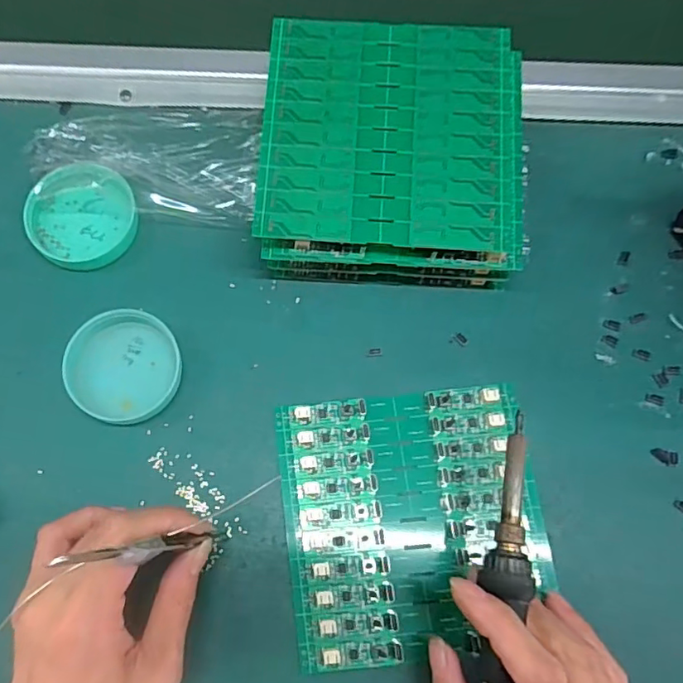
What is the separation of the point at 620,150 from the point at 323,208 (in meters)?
0.21

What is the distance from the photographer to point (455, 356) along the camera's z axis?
32.6 cm

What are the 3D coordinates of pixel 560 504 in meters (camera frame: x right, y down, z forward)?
(0.115, 0.089, 0.299)

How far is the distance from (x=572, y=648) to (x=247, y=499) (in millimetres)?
163

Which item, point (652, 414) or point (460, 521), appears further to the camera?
point (652, 414)

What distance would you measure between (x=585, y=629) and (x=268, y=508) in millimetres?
161

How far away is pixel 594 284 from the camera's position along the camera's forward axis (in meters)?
0.35

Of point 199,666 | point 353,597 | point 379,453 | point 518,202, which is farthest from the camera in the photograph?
point 518,202

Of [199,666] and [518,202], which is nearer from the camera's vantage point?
[199,666]

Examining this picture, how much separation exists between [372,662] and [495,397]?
6.12 inches

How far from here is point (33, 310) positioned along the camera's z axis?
0.31m

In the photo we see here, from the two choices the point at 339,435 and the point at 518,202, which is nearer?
the point at 339,435

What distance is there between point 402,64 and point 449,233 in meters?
0.11

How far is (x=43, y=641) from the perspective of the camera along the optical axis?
7.19 inches

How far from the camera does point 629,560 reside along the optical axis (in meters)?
0.29

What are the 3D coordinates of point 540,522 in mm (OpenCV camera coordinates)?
(104, 98, 294)

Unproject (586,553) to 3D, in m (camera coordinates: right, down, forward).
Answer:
(0.127, 0.113, 0.292)

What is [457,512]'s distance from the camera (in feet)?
0.95

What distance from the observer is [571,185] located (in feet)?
1.25

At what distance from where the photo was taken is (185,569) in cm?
22.8

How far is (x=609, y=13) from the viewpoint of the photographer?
48.7 centimetres

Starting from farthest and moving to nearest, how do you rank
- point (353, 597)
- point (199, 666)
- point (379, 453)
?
point (379, 453) → point (353, 597) → point (199, 666)

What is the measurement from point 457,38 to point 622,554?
0.30 meters
